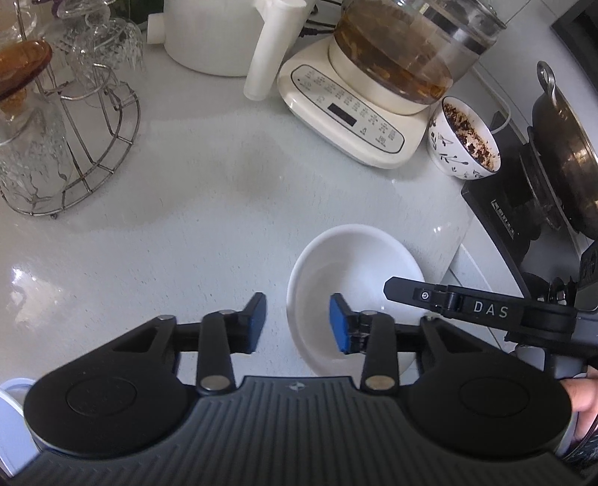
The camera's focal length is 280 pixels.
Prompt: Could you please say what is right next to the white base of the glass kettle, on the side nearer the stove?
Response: A small patterned bowl with dark bits in it is next to the kettle's base.

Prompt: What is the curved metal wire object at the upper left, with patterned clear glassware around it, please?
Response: A wire rack for glasses

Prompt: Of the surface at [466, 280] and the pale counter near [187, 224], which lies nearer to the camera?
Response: the pale counter near [187, 224]

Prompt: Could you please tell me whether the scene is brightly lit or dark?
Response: Brightly lit

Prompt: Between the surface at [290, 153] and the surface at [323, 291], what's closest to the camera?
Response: the surface at [323, 291]

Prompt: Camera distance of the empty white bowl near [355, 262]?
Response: about 21.1 cm

